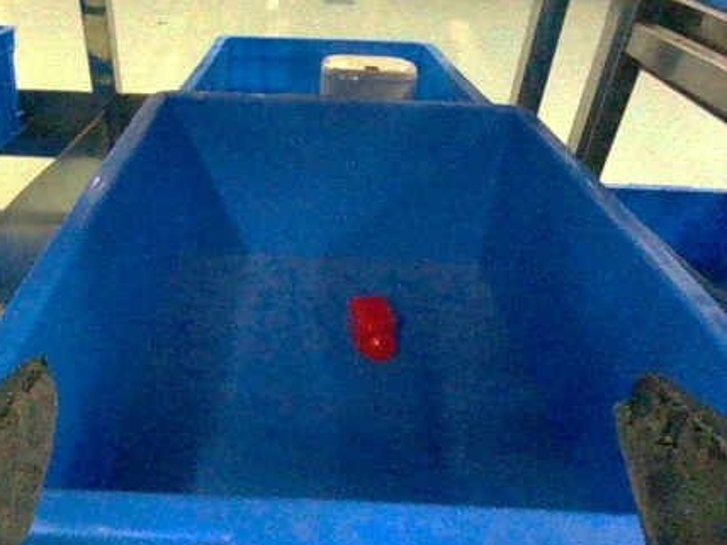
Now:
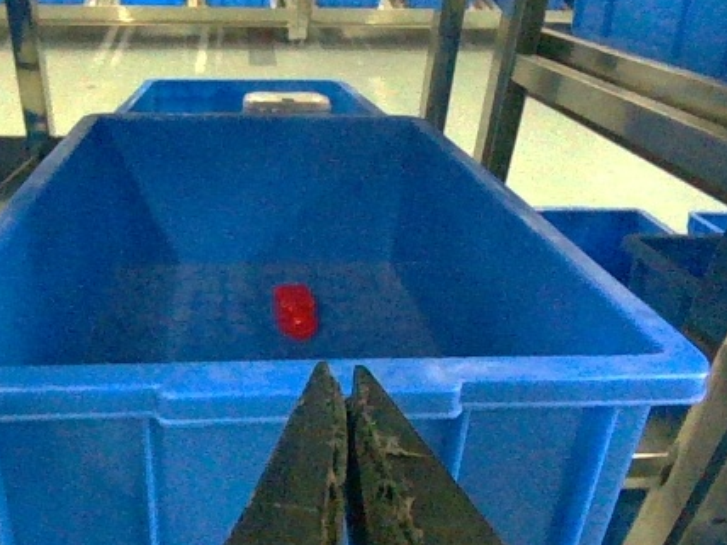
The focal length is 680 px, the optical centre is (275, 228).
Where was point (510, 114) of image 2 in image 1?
[619, 90]
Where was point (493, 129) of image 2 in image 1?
[598, 104]
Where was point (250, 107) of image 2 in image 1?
[329, 76]
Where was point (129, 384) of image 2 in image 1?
[193, 532]
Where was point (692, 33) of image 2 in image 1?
out of view
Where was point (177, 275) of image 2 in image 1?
[245, 268]
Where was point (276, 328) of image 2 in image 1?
[351, 346]
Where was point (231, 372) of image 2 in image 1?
[315, 521]
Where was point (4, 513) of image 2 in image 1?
out of view
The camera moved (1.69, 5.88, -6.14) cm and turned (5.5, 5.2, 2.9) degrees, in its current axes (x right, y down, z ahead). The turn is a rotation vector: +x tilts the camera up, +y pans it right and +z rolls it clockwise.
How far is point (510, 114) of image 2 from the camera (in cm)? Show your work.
In image 1: (619, 90)
Lens distortion: small
Without the rotation = (619, 90) rotated by (-5.5, -5.2, -2.9) degrees = (535, 146)
Disparity in y = 146 - 114 = 32 px
Pixels from centre = 146 - 228 = -82 px
Depth = (focal length * move down - pixels from centre * move ahead) / disparity = (680 * 5.88 - (-82) * (-6.14)) / 32 = (3998.4 - 503.48) / 32 = 3494.92 / 32 = 109.2 cm
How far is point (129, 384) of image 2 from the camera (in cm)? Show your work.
In image 1: (193, 532)
Lens distortion: small
Without the rotation = (193, 532) rotated by (-5.5, -5.2, -2.9) degrees = (142, 625)
Disparity in y = 625 - 384 = 241 px
Pixels from centre = 625 - 228 = 397 px
Depth = (focal length * move down - pixels from centre * move ahead) / disparity = (680 * 5.88 - 397 * (-6.14)) / 241 = (3998.4 - (-2437.58)) / 241 = 6435.98 / 241 = 26.7 cm
